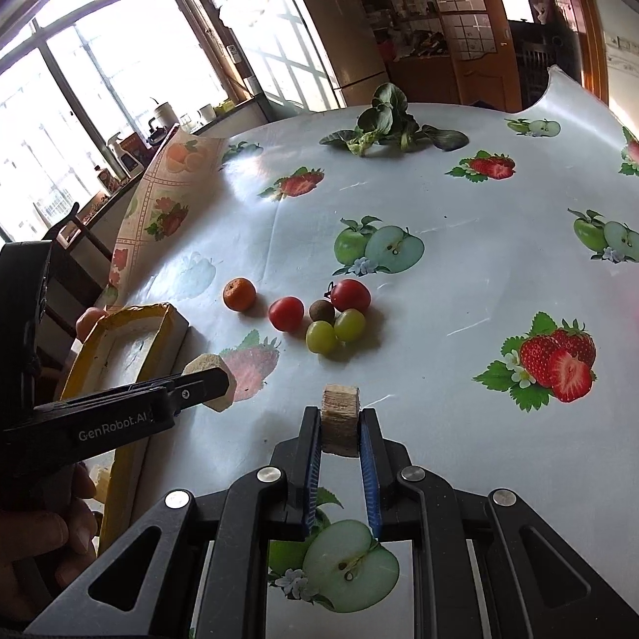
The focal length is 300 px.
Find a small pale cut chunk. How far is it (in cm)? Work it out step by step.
Pixel: (341, 400)
Edges: (339, 454), (340, 385)
Size in pixels = √((340 - 339)² + (454 - 385)²) = 69 px
Real size ≈ 2.9 cm
Distance = focal length × real size / size in pixels = 300 × 2.9 / 69 = 12.6 cm
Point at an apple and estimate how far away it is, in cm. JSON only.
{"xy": [393, 247], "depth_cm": 28.3}
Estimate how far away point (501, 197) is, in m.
0.269
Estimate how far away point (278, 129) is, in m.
0.451
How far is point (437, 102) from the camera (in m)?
1.464
